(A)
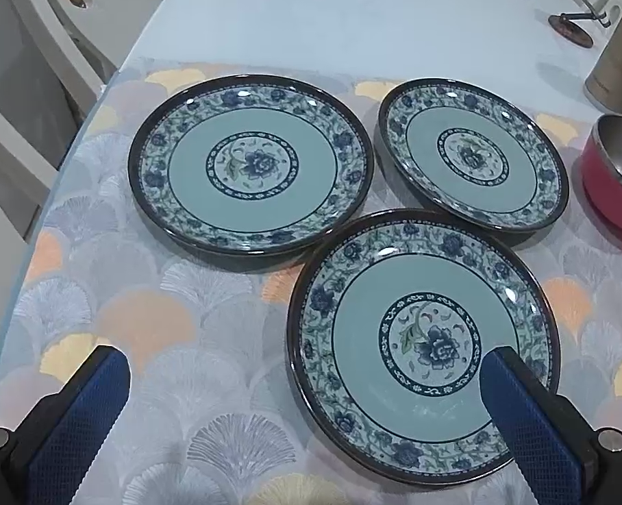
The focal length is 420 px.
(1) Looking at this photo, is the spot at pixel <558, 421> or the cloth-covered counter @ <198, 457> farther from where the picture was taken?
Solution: The cloth-covered counter @ <198, 457>
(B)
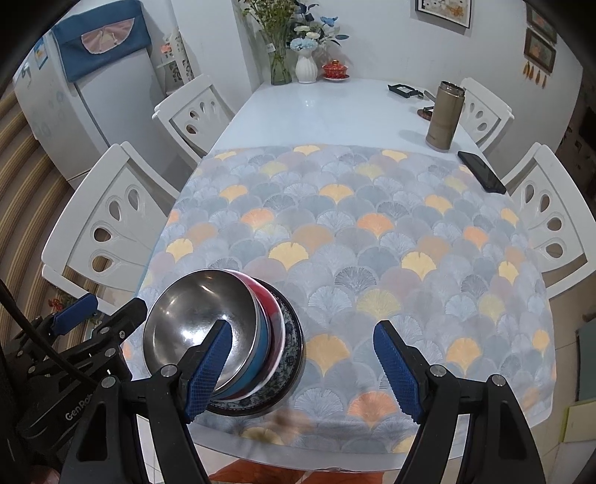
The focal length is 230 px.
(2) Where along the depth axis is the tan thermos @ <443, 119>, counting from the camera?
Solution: 38.2 cm
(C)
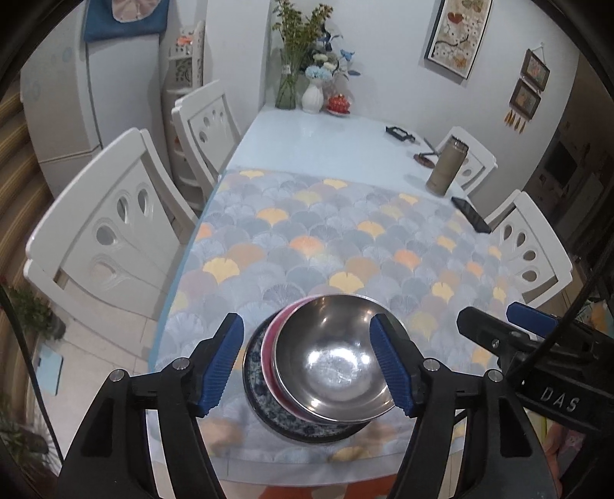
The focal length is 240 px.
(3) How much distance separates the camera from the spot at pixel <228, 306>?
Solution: 30.5 cm
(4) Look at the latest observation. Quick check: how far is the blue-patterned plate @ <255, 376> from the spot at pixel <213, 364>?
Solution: 18.5 cm
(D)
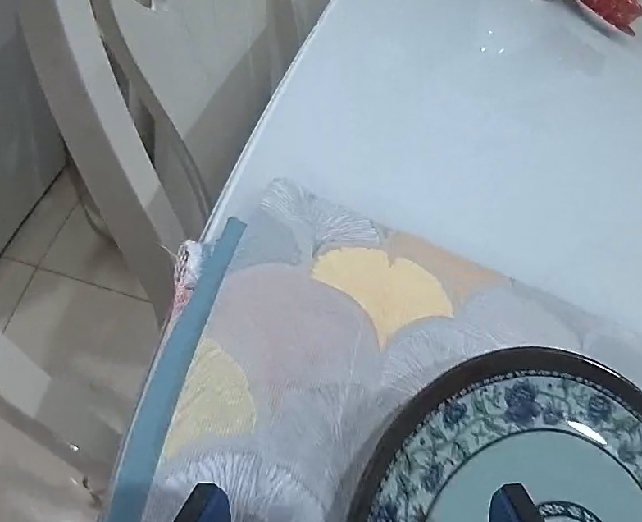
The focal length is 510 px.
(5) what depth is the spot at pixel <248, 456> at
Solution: 13.9 cm
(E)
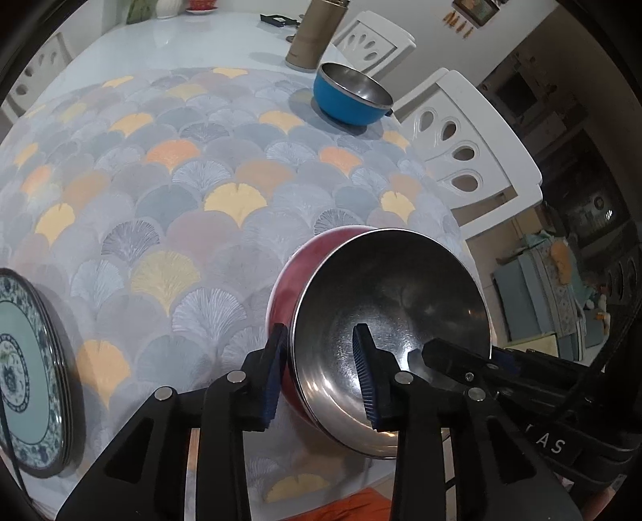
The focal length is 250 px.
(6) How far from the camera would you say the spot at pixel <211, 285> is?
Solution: 17.5 cm
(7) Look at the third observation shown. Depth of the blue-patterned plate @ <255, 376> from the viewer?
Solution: 23.5 cm
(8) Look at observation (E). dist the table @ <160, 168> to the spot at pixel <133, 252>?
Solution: 9.0 cm
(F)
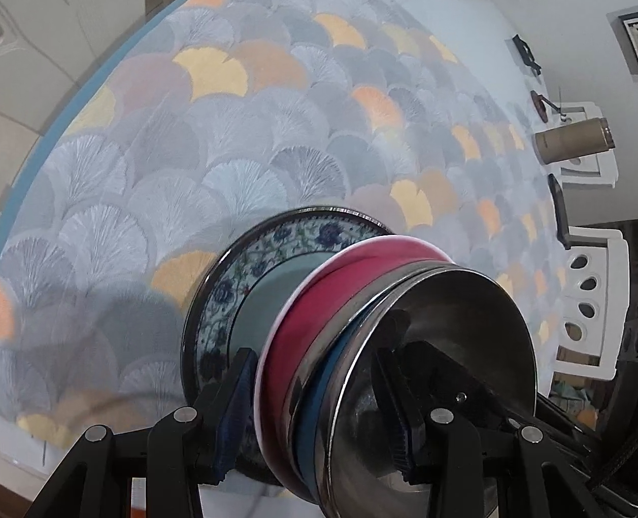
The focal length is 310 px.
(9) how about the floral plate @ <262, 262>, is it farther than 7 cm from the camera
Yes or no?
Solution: Yes
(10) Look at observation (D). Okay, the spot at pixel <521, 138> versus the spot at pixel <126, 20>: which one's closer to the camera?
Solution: The spot at pixel <126, 20>
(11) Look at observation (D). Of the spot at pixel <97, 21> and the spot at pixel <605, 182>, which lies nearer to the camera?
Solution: The spot at pixel <97, 21>
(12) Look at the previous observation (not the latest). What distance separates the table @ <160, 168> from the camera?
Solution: 18.9 cm
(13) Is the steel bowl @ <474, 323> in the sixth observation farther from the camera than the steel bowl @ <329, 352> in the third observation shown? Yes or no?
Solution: No
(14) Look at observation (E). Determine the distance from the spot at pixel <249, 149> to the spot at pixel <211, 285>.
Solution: 15.3 cm
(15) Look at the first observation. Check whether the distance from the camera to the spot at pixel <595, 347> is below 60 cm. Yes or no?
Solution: Yes
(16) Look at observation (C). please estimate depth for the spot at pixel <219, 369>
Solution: 8.3 cm
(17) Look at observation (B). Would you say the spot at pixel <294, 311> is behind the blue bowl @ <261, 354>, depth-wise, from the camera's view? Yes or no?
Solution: Yes
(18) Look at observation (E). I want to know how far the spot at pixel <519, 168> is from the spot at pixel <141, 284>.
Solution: 52.4 cm
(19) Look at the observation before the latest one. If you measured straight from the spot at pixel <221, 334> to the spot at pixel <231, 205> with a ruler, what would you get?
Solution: 11.1 cm
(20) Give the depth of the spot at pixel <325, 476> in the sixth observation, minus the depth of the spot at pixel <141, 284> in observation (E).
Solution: -6.7 cm
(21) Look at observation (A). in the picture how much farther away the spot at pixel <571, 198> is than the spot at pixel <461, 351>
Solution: 8.5 cm
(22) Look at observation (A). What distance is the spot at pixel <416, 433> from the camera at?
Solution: 21.6 cm
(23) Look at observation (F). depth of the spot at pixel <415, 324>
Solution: 15.5 cm
